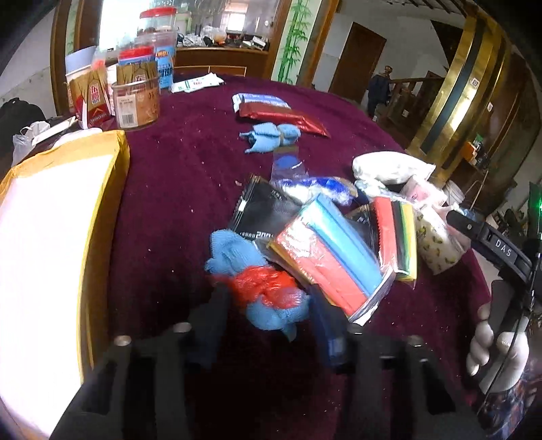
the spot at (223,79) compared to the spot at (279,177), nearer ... spot at (279,177)
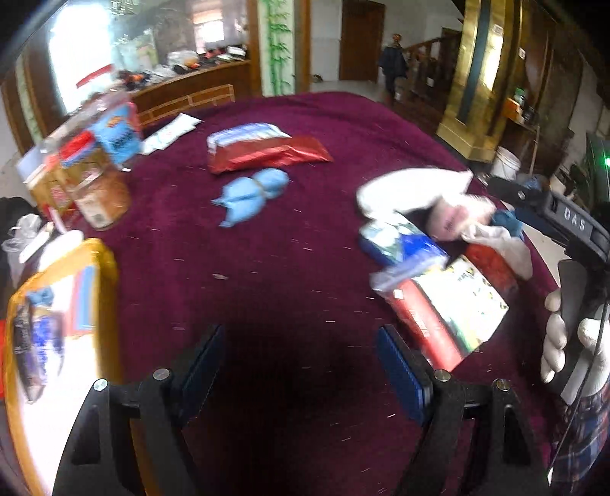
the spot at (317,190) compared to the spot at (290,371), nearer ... spot at (290,371)
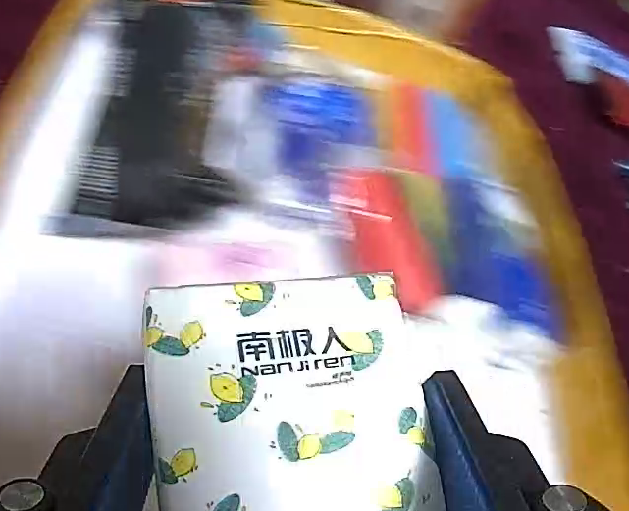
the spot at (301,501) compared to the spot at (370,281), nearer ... spot at (301,501)
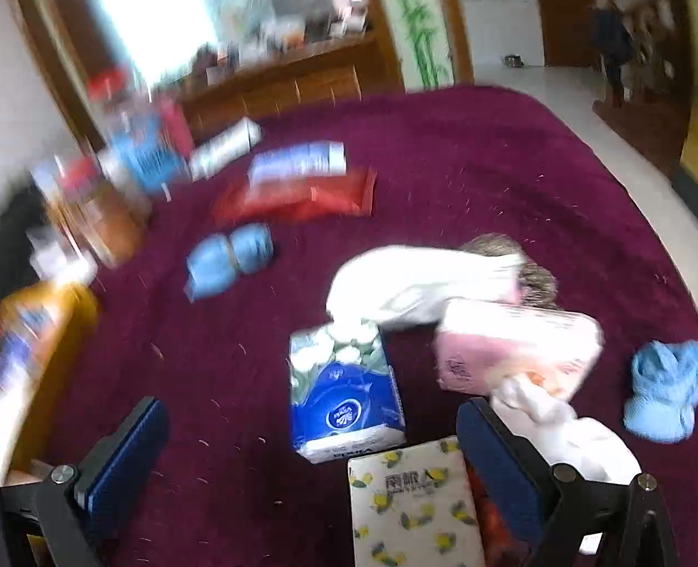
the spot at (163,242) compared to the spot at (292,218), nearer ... spot at (292,218)
